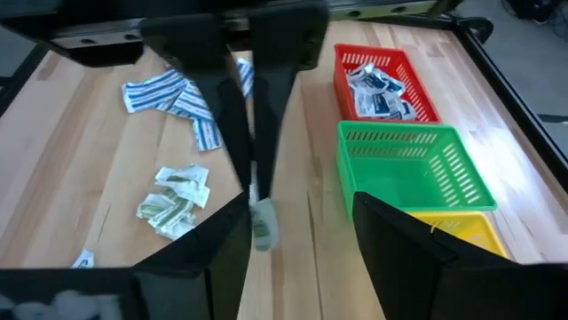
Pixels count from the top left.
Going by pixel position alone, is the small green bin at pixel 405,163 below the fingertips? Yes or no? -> no
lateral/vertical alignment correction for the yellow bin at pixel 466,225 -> 17 centimeters right, then 11 centimeters down
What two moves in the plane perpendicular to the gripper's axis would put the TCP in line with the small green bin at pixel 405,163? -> 15 centimeters right, then 8 centimeters down
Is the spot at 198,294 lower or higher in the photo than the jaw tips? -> lower
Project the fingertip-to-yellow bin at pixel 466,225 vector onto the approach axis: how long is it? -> 15 centimeters
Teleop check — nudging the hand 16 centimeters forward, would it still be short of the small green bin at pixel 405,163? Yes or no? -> yes
